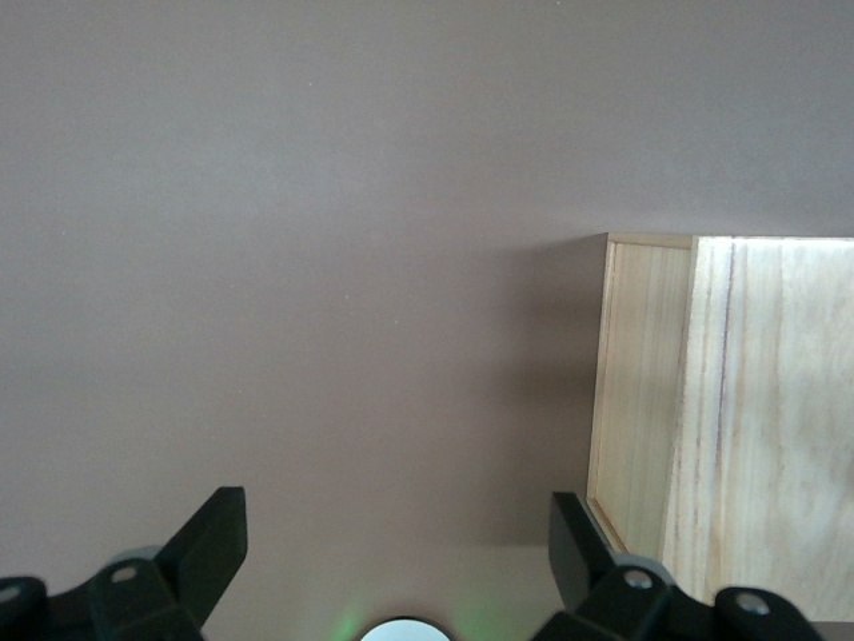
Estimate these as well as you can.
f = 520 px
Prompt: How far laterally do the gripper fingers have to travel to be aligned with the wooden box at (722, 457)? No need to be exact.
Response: right 26 cm

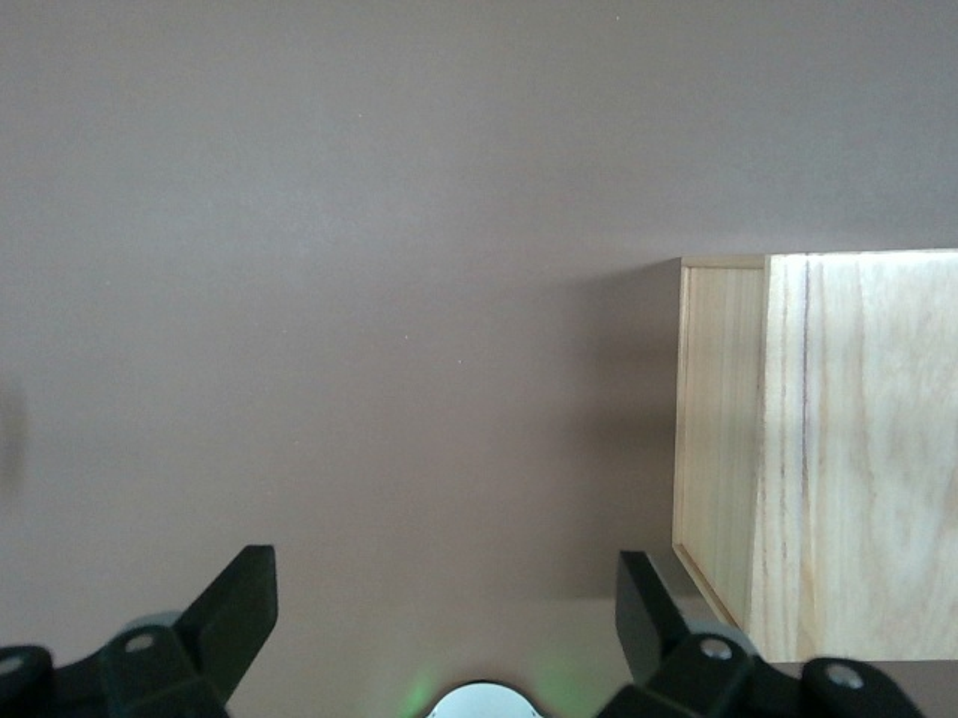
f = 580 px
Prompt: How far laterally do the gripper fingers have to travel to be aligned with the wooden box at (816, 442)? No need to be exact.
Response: right 27 cm

